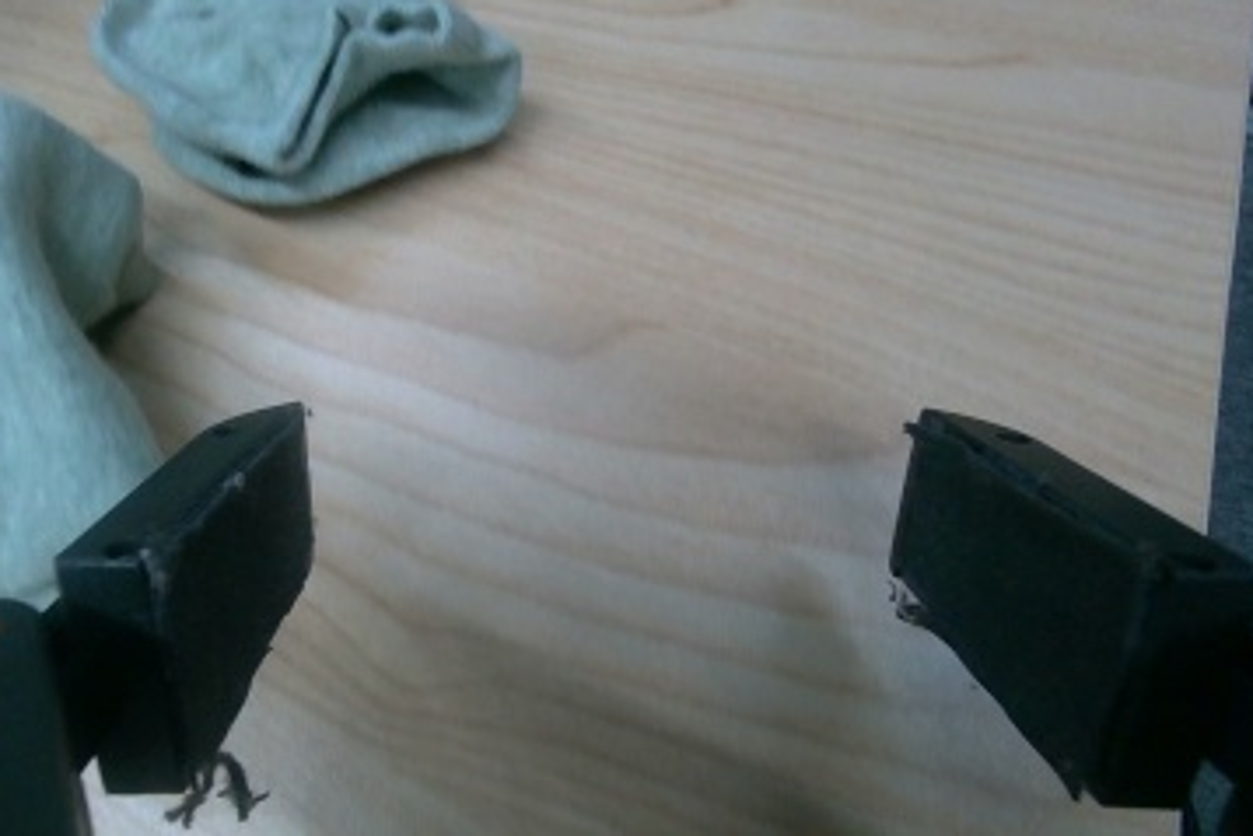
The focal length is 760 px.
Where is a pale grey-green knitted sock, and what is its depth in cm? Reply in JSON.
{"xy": [302, 92], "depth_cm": 14.1}
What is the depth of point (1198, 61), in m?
0.16
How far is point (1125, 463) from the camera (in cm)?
12.1
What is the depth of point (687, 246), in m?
0.15
